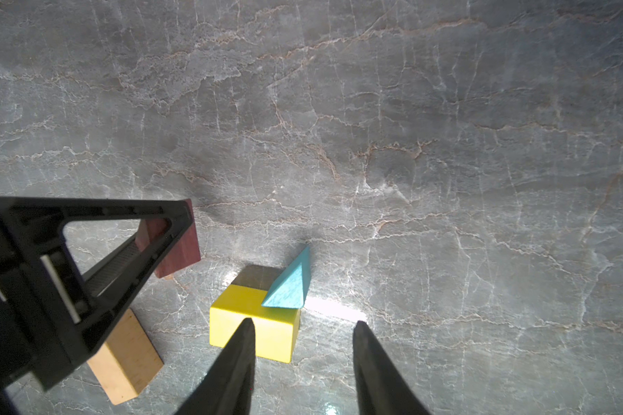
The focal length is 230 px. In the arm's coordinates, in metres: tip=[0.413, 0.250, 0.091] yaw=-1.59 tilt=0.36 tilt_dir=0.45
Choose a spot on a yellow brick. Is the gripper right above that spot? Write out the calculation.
Yellow brick: at (237, 304)
Where the gripper would land: (319, 259)
Offset right in the image ≈ -0.055 m
Offset up in the image ≈ -0.027 m
Image right, in the arm's axes = (cos(yaw), sin(yaw)) = (cos(-1.59), sin(-1.59)) = (-0.019, -1.000)
Image up, in the arm's axes = (-sin(yaw), cos(yaw)) = (1.000, -0.019)
Move = offset right × image right + offset up × image up = -0.055 × (-0.019, -1.000) + (-0.027) × (1.000, -0.019) = (-0.026, 0.056) m
Goal = tip + move = (0.413, 0.250) + (-0.026, 0.056) = (0.387, 0.306) m
Length of the move = √((-0.026)² + 0.056²) = 0.062 m
Lined up (within 0.02 m)? 0.062 ≥ 0.02, so no
